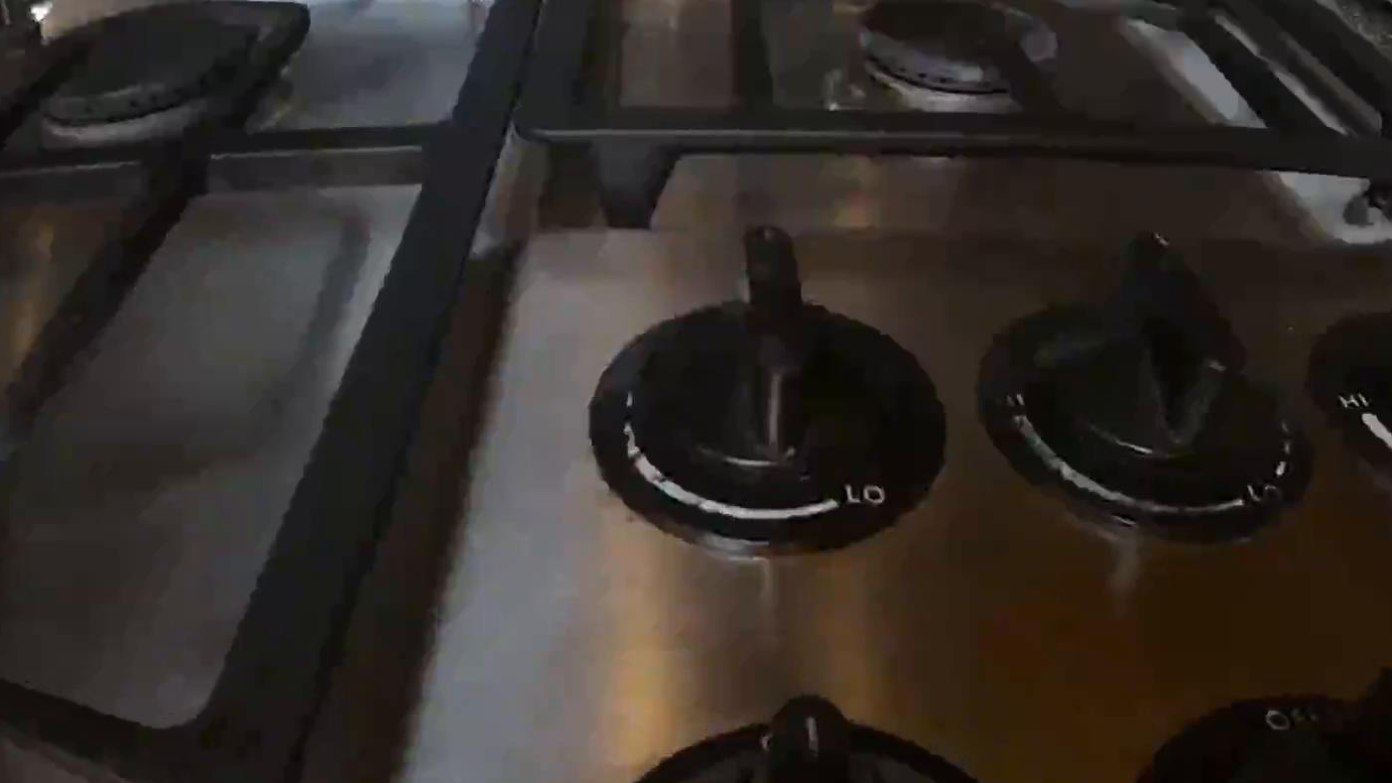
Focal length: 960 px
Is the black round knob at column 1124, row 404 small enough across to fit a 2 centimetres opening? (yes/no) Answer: no
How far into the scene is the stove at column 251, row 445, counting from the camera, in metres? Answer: 0.202
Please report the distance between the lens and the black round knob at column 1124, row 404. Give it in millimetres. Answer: 180
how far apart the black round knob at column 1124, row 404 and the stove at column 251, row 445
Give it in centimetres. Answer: 18.1
